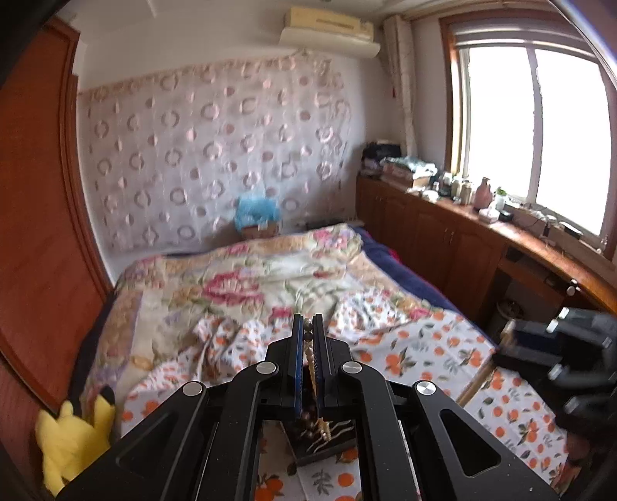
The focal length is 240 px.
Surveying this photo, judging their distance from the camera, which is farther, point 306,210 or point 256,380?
point 306,210

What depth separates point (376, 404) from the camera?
0.198 feet

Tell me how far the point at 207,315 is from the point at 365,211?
5.840ft

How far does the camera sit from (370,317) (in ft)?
2.763

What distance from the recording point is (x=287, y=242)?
53.93 inches

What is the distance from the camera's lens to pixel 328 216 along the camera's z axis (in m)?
2.222

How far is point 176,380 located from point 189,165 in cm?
163.8

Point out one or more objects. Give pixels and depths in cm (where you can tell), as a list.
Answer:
- wooden cabinet (463,239): 123.1 cm
- thin cream bead necklace (313,380)
- dark jewelry box (328,443): 22.1 cm
- floral quilt (251,285): 105.6 cm
- yellow plush toy (73,436)

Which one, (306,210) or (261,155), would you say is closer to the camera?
(261,155)

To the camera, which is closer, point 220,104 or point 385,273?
point 385,273

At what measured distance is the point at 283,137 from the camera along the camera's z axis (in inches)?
69.71

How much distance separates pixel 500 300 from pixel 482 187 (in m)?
0.783

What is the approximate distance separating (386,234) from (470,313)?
0.998 metres

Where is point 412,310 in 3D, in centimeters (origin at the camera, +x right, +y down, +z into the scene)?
(41.6, 19.3, 87.2)

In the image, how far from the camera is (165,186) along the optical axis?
5.217 feet

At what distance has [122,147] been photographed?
127.6cm

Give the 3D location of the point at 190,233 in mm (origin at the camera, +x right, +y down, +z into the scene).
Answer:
(-1014, -250, 1858)

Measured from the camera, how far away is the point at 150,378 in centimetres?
43.4
